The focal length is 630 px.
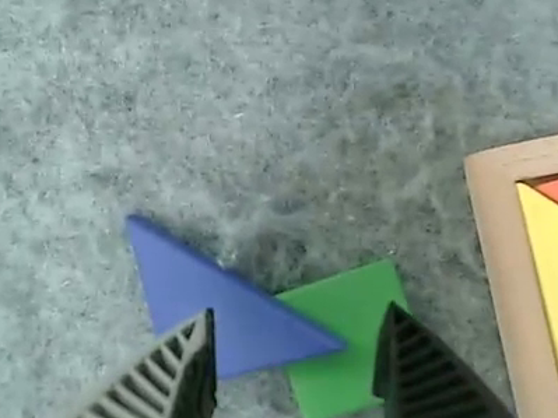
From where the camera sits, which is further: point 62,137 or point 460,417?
point 62,137

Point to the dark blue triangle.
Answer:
[210, 304]

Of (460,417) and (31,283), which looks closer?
(460,417)

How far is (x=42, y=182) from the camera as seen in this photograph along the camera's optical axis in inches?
7.09

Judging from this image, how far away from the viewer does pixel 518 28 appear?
18.5cm

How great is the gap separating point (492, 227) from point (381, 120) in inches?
1.69

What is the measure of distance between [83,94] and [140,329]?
2.71 inches

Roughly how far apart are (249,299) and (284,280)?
0.068 feet

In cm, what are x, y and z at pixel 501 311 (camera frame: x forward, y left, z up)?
(17.1, -6.1, -2.8)

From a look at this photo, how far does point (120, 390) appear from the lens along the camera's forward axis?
3.92 inches

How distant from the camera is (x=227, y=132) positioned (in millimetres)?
181

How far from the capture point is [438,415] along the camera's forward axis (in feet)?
0.315

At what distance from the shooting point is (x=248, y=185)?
179mm

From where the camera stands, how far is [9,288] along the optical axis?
0.177 metres

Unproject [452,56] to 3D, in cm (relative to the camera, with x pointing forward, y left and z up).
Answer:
(18.4, -5.0, 4.4)

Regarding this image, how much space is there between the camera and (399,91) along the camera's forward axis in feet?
0.599

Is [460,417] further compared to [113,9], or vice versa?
[113,9]

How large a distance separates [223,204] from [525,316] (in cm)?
8.8
